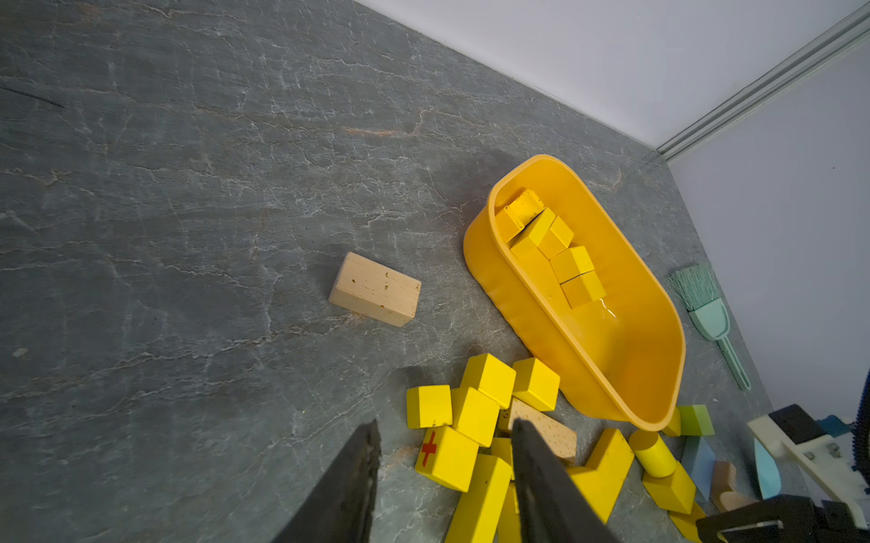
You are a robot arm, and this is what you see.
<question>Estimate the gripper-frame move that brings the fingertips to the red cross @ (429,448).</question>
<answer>Left: 0.6 centimetres, down: 11.2 centimetres and forward: 7.3 centimetres.</answer>
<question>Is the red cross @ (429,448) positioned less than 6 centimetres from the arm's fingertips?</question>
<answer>No.</answer>
